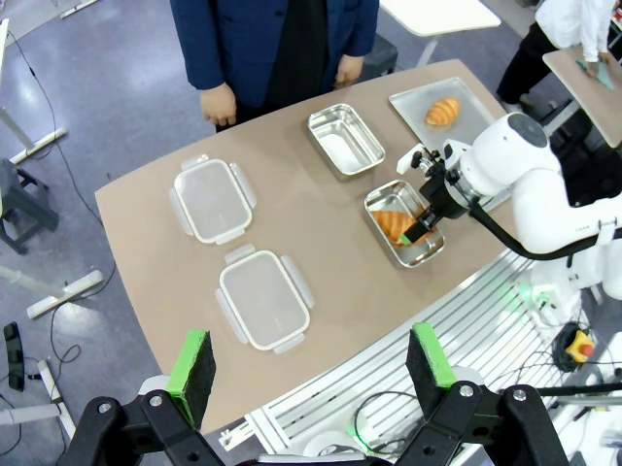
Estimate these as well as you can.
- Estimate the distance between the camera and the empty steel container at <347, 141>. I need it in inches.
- Roughly 33.6 inches.
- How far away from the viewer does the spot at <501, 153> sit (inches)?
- The spot at <501, 153> sits about 18.0 inches away.
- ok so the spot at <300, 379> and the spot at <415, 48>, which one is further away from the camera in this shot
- The spot at <415, 48> is more distant.
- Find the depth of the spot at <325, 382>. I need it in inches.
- Approximately 30.9 inches.
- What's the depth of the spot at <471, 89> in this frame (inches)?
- That's 39.4 inches.
